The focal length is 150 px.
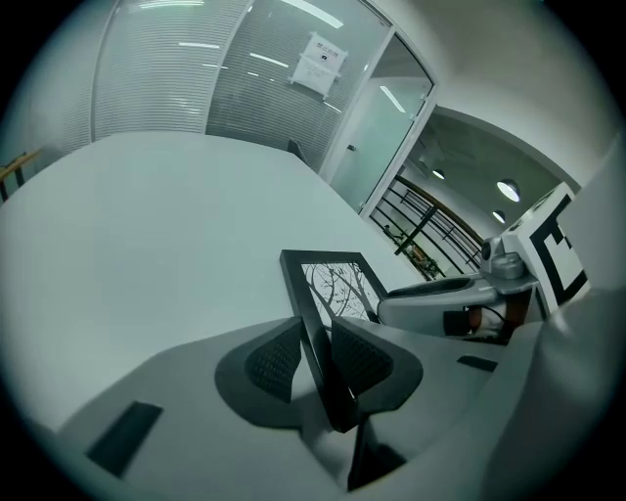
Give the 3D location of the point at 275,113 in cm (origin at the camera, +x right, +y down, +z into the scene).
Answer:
(-31.3, -109.2, 91.7)

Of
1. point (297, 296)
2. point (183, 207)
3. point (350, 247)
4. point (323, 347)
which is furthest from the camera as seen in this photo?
point (350, 247)

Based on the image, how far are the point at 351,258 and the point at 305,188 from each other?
0.26 meters

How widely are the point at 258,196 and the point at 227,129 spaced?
3.892 ft

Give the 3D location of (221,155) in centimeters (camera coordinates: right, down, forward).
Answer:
(-27.4, -27.7, 35.1)

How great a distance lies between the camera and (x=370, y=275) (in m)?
0.18

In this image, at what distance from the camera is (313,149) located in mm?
1271

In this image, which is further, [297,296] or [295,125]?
[295,125]

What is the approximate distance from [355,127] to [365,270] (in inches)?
115.77

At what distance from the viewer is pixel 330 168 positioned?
9.077 feet

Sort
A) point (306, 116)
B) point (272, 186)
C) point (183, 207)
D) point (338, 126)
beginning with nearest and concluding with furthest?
point (183, 207) < point (272, 186) < point (306, 116) < point (338, 126)

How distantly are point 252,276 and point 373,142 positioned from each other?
2626 mm

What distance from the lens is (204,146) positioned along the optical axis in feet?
1.21

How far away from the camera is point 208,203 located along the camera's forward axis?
0.18 meters

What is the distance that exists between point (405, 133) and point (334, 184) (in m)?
1.50

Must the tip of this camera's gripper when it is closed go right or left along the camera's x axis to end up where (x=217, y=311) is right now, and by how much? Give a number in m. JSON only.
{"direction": "left", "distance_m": 0.084}

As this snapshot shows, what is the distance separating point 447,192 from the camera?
449.5 cm

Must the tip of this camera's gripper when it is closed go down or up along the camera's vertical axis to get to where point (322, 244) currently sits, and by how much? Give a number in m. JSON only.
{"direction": "up", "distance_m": 0.060}

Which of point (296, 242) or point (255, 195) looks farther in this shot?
point (255, 195)

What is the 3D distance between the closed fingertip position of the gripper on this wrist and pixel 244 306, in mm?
66

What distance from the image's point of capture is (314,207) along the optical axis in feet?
0.99

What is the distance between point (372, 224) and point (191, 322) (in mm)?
2655

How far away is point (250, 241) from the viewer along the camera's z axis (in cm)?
16.7

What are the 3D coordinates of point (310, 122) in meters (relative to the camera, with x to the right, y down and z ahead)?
(-0.034, -1.115, 1.073)

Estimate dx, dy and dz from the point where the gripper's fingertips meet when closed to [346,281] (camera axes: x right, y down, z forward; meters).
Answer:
(0.028, -0.017, 0.050)

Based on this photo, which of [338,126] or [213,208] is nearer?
[213,208]

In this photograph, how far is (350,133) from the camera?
221.1 centimetres
